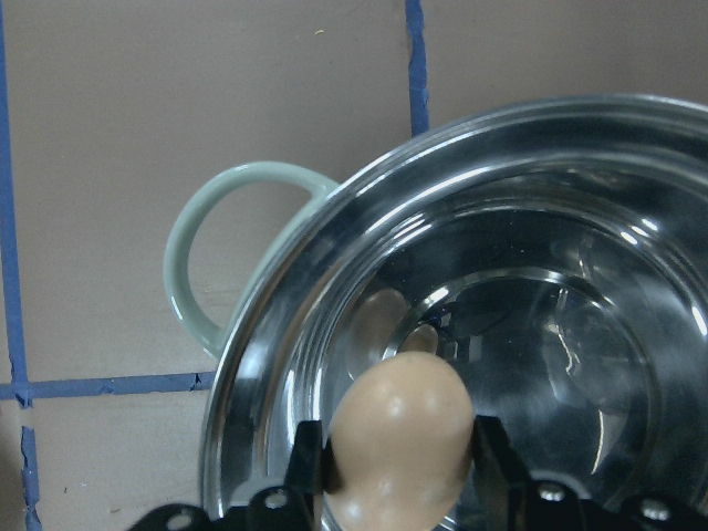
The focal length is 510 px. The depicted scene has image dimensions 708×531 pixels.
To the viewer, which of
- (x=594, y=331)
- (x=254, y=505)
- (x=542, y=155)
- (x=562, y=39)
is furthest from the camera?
(x=562, y=39)

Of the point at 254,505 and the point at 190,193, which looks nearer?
the point at 254,505

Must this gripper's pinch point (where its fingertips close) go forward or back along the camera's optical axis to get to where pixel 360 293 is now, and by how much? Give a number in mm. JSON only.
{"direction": "forward", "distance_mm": 41}

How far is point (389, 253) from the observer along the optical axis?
19.8 centimetres

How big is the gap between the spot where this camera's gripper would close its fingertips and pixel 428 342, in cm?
9.8

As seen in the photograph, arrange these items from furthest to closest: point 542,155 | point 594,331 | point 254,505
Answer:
point 594,331, point 542,155, point 254,505

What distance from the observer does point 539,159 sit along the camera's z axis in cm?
16.5

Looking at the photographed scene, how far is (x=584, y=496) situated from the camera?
0.24m

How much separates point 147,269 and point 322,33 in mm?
167

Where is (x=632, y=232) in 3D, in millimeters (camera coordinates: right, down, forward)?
(110, -14, 204)

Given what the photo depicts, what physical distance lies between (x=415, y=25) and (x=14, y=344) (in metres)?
0.30

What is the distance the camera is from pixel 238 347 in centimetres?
16.1

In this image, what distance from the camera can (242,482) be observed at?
16.9 centimetres

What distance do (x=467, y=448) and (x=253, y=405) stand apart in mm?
70

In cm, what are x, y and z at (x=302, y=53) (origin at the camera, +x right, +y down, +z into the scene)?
(-3.1, -12.1, 29.0)

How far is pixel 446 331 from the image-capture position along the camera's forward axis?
0.836 ft

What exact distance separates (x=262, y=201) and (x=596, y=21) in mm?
210

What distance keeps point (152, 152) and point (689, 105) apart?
26.0cm

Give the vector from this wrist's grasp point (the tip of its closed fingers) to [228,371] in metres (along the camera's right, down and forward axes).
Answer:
(-0.053, -0.025, 0.001)

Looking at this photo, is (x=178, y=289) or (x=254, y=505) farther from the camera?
(x=178, y=289)

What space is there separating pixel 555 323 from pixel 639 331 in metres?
0.04

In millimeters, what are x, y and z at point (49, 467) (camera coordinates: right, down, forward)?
(-182, 118, 301)

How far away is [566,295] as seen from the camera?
9.64 inches

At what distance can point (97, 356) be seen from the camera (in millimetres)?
299

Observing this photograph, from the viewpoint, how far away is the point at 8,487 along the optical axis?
0.30m

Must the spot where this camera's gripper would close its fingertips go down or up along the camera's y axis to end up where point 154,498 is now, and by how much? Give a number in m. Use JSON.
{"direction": "down", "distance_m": 0.077}
